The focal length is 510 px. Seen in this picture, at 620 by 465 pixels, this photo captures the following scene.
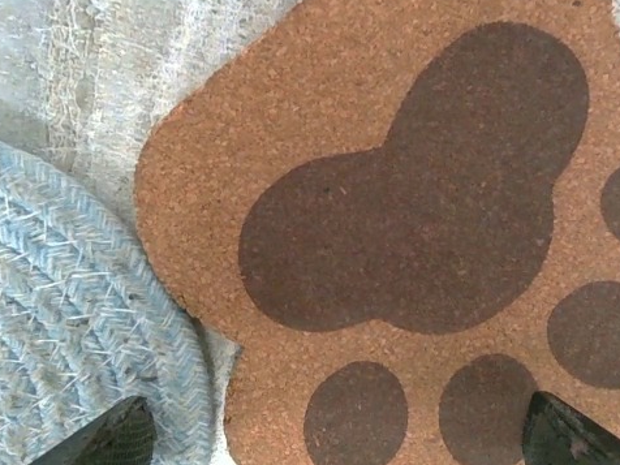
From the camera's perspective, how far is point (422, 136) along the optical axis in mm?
87

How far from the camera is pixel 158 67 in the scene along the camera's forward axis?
3.63 inches

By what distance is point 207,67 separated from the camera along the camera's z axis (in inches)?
3.62

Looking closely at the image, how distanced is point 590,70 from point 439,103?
0.026 meters

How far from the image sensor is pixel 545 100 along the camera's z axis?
8.6cm

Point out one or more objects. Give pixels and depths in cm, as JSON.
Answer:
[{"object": "cork paw-print coaster", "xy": [429, 223], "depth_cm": 9.0}, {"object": "grey-blue woven coaster", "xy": [25, 301], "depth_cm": 9.4}]

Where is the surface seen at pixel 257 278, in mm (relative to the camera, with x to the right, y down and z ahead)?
(-9, 8, 92)

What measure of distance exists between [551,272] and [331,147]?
0.046 m

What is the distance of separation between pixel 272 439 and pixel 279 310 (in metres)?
0.026

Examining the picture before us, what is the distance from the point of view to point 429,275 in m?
0.091

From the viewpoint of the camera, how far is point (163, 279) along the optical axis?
9.3 centimetres

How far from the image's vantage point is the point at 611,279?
0.298 feet

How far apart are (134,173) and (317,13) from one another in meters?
0.043

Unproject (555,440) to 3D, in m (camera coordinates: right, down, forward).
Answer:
(0.040, 0.034, 0.080)

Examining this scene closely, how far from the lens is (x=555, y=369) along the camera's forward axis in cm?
9.4
